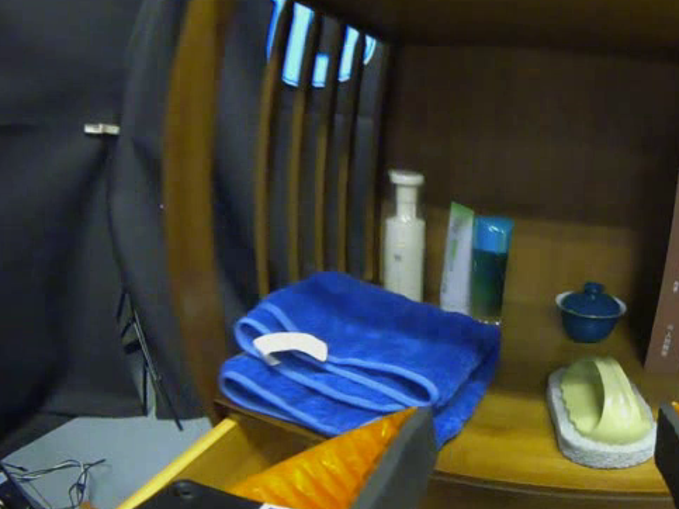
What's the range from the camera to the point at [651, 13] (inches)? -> Roughly 10 in from the viewpoint.
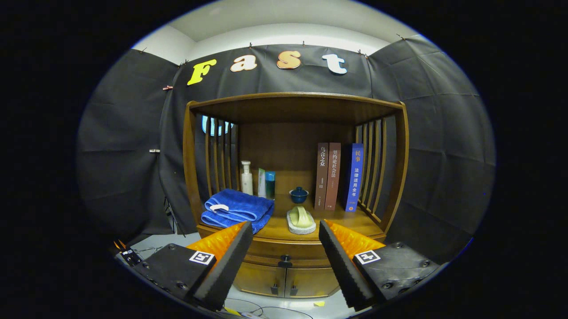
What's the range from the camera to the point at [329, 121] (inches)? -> Roughly 22 in from the viewpoint.
